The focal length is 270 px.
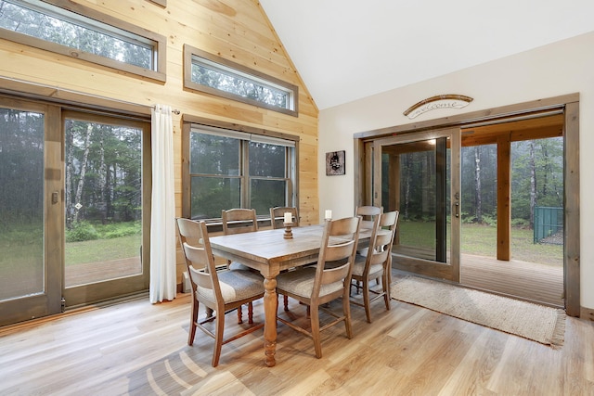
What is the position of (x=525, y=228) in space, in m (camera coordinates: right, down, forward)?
(5.97, 0.80, 7.00)

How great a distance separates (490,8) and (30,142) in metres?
4.62

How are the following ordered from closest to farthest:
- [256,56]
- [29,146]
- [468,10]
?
[29,146]
[468,10]
[256,56]

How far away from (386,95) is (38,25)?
401cm

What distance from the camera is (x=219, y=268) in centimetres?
361

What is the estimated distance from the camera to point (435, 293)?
3.17 metres

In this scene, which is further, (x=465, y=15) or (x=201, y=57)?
(x=201, y=57)

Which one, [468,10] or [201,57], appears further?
[201,57]

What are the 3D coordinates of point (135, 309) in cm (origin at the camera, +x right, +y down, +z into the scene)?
(-163, 112, 270)

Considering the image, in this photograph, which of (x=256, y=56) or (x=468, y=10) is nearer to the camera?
(x=468, y=10)

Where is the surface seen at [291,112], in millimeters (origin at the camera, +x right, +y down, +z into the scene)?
(-85, -1428, 4484)

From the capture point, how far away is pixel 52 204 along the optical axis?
250 centimetres

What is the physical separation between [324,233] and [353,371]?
36.4 inches

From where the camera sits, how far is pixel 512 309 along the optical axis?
274cm

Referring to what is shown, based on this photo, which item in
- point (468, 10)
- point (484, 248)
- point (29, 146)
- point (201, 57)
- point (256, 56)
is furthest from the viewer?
point (484, 248)

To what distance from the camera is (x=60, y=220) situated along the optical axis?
8.38 ft

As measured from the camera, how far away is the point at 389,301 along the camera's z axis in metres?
2.75

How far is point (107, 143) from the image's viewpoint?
2.85 metres

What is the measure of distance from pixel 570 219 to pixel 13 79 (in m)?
5.17

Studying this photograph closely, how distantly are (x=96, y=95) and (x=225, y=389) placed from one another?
2793 mm

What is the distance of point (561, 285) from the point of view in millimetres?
3418

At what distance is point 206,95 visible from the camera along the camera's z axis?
3434mm

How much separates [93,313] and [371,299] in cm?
270
